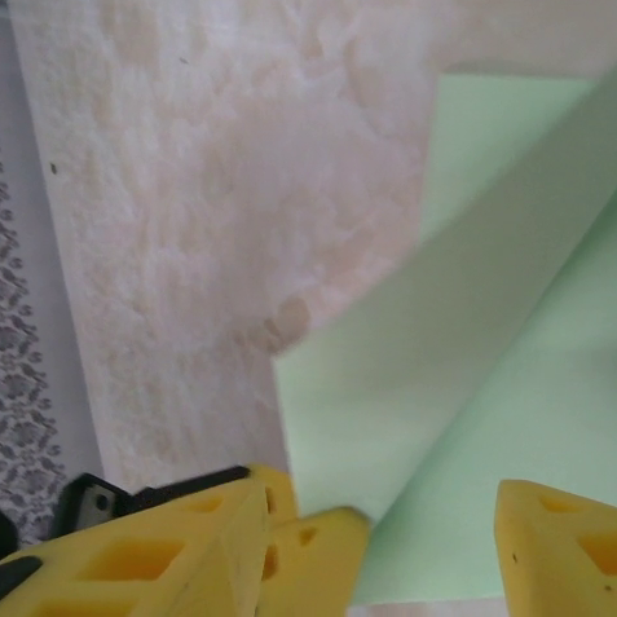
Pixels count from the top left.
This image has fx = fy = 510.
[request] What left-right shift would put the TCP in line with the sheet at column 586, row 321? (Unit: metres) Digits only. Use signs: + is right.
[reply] 0.047
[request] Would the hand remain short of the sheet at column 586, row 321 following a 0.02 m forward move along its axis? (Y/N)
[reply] Y.
